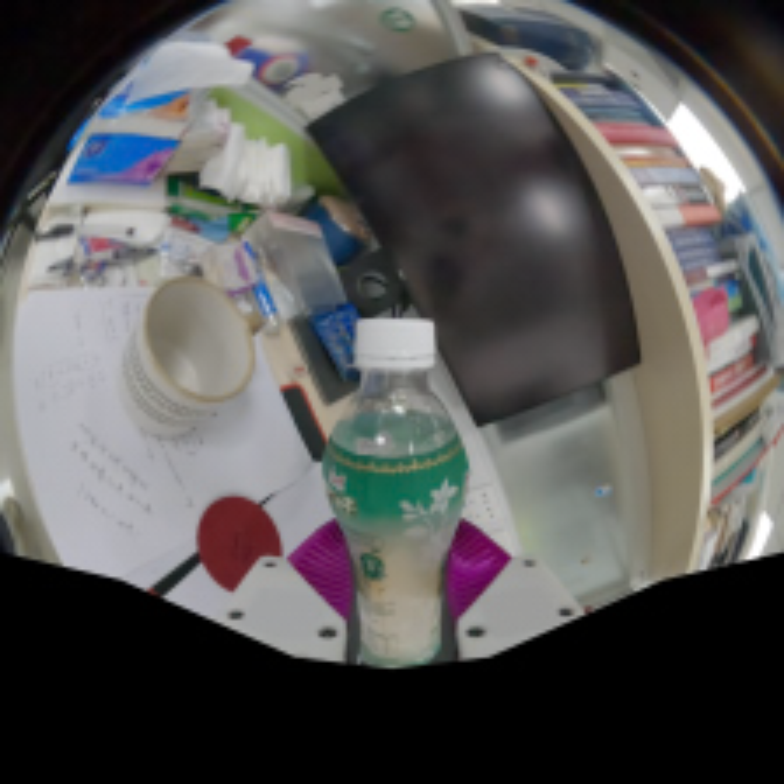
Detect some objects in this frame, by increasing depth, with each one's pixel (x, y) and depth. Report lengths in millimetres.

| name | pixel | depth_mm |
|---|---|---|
| red round coaster | [232, 533] | 204 |
| white ceramic mug | [190, 355] | 214 |
| white paper sheet | [302, 509] | 290 |
| black monitor | [498, 232] | 347 |
| blue plastic package | [337, 327] | 446 |

